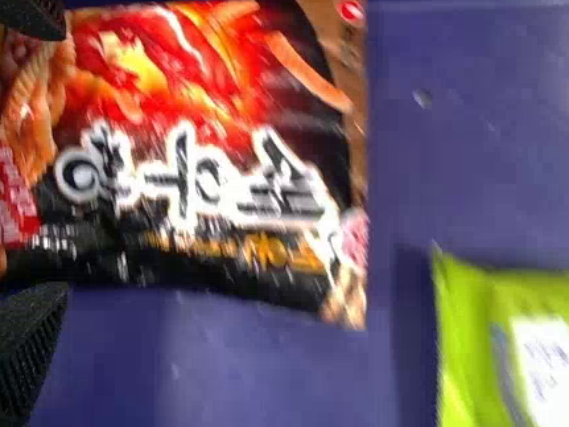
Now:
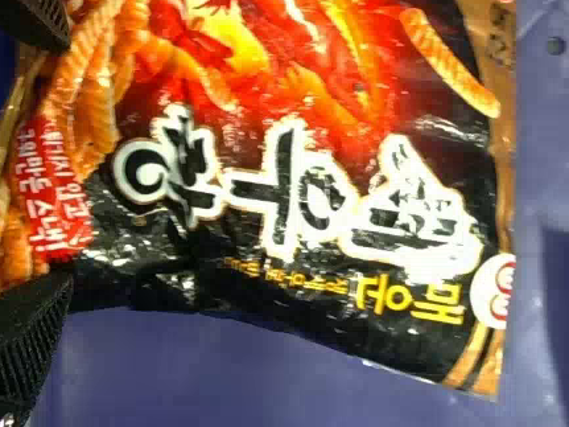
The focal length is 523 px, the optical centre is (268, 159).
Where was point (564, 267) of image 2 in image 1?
[410, 279]
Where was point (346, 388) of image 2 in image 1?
[226, 364]
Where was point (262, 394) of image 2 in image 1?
[159, 364]
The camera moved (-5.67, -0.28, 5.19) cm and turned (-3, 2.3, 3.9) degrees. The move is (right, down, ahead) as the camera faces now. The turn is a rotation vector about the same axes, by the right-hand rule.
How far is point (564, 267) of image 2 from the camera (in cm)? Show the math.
Same point in image 1: (410, 279)
Lens distortion: small
Corrected for the turn = (410, 279) rotated by (3, -2.3, -3.9) degrees = (393, 240)
Parallax in x = 393 - 564 = -171 px
Pixels from centre = 393 - 268 = 125 px
Depth = (focal length * move right - pixels from centre * move ahead) / parallax = (523 * (-5.67) - 125 * 5.19) / (-171) = (-2965.41 - 648.75) / (-171) = -3614.16 / (-171) = 21.1 cm
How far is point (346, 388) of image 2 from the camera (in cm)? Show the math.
Same point in image 1: (226, 364)
Lens distortion: small
Corrected for the turn = (226, 364) rotated by (3, -2.3, -3.9) degrees = (219, 337)
Parallax in x = 219 - 346 = -127 px
Pixels from centre = 219 - 268 = -49 px
Depth = (focal length * move right - pixels from centre * move ahead) / parallax = (523 * (-5.67) - (-49) * 5.19) / (-127) = (-2965.41 - (-254.31)) / (-127) = -2711.1 / (-127) = 21.3 cm
